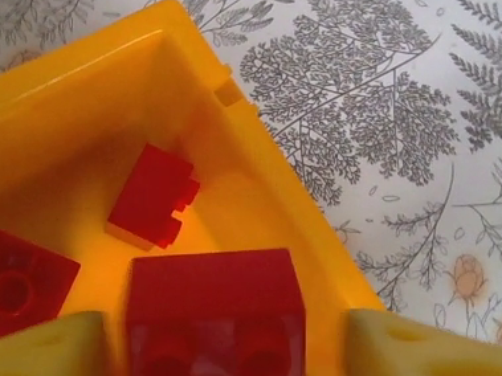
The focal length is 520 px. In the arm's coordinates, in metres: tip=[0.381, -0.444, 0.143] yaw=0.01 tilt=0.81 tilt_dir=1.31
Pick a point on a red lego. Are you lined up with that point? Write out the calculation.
Red lego: pixel (9, 286)
Going straight down, the gripper lands at: (226, 333)
Error right in the image ≈ -0.047 m
Error up in the image ≈ 0.012 m
Image right, in the arm's axes = (cos(yaw), sin(yaw)) = (cos(0.01), sin(0.01)) = (1.000, 0.010)
Image up, in the arm's axes = (-sin(yaw), cos(yaw)) = (-0.010, 1.000)
Move = error right × image right + error up × image up = -0.047 × (1.000, 0.010) + 0.012 × (-0.010, 1.000) = (-0.047, 0.012) m
New position = tip + move = (0.381, -0.444) + (-0.047, 0.012) = (0.334, -0.432) m
Distance to move = √((-0.047)² + 0.012²) = 0.049 m
Lined up (within 0.02 m)? 0.049 ≥ 0.02, so no
